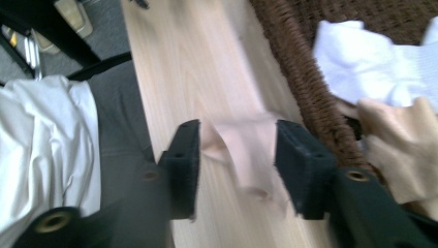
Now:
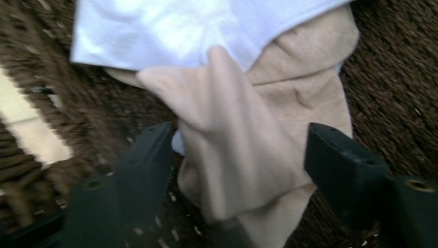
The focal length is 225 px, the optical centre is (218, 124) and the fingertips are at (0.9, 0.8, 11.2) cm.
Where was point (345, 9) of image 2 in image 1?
out of view
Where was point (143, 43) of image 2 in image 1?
[347, 82]
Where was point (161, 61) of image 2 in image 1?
[357, 96]
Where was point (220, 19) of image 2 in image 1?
[411, 83]
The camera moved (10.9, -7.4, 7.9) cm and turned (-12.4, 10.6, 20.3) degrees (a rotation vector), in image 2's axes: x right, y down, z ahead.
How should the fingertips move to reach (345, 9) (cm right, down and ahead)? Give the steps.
In image 1: out of view, so can't triangulate
Depth by eye: about 12.8 cm
Right of the camera = (x - centre x) * depth / focal length = (345 - 218) * 12.8 / 225 = 7.2 cm
Down from the camera = (y - centre y) * depth / focal length = (9 - 124) * 12.8 / 225 = -6.5 cm
From the fingertips = (right, down, depth) - fingertips = (7.2, -6.5, 12.8) - (0.9, 0.8, 11.2) = (6.3, -7.3, 1.6) cm
Is that point where the fingertips would close? no
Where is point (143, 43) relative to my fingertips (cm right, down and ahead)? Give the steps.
In image 1: (347, 82)
Lens distortion: small
With the camera's turn undone = (347, 82) rotated by (12.4, -10.6, -20.3) degrees = (275, -1)
Parallax in x = 275 - 143 = 132 px
Pixels from centre = 275 - 218 = 57 px
Depth = (focal length * move right - pixels from centre * move ahead) / parallax = (225 * 10.9 - 57 * 7.9) / 132 = (2452.5 - 450.3) / 132 = 2002.2 / 132 = 15.2 cm
Right of the camera = (x - centre x) * depth / focal length = (143 - 218) * 15.2 / 225 = -5.1 cm
Down from the camera = (y - centre y) * depth / focal length = (43 - 124) * 15.2 / 225 = -5.5 cm
From the fingertips = (right, down, depth) - fingertips = (-5.1, -5.5, 15.2) - (0.9, 0.8, 11.2) = (-6.0, -6.3, 4.0) cm
Is that point where the fingertips would close? no
